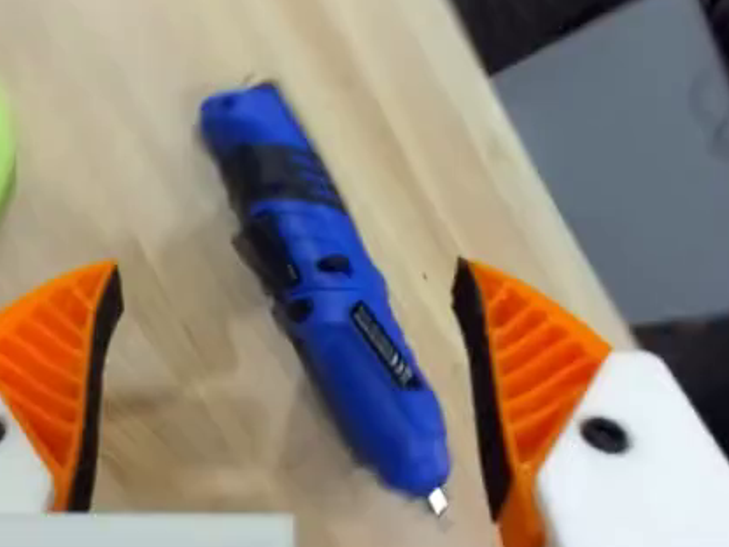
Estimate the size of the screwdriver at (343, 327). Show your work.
True size ≈ 20.3 cm
Edge pixels: (221, 92), (430, 494)
Size in the image = √((430 − 221)² + (494 − 92)²) = 453 px
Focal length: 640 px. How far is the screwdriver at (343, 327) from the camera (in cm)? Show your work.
Depth = focal length × true size / size in the image = 640 × 20.3 / 453 = 28.7 cm
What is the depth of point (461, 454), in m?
0.353
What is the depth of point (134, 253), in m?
0.292
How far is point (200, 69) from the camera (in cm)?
32.6
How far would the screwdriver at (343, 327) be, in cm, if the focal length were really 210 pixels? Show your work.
Depth = focal length × true size / size in the image = 210 × 20.3 / 453 = 9.4 cm
